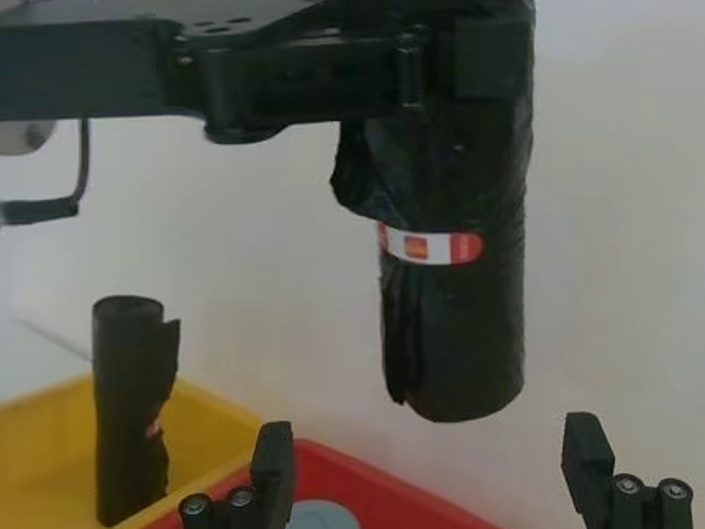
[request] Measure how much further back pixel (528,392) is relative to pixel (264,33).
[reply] The offset in depth of pixel (528,392) relative to pixel (264,33) is 27.4 cm.
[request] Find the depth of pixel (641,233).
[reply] Measured from the camera, pixel (641,233) is 36.3 cm away.
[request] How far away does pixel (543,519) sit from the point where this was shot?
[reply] From where the picture was taken, pixel (543,519) is about 43.0 cm away.
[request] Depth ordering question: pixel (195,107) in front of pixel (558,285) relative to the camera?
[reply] Yes
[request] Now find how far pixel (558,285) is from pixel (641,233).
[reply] The distance separating pixel (641,233) and pixel (558,285) is roughly 6.2 cm.
